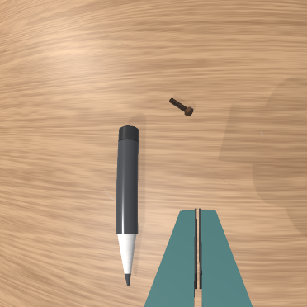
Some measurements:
Q1. The marker @ (127, 195): less than 9.6 centimeters from camera?
A1. no

Q2. hey which is further back, the spot at (250, 147) or the spot at (29, 228)
Tell me briefly.
A2. The spot at (29, 228) lies farther out.

Q3. How much distance lies between the marker @ (127, 195) and the bolt @ (181, 106), point to point? Roughly is fine. Tell me briefly.
A3. Somewhere around 7 centimeters.

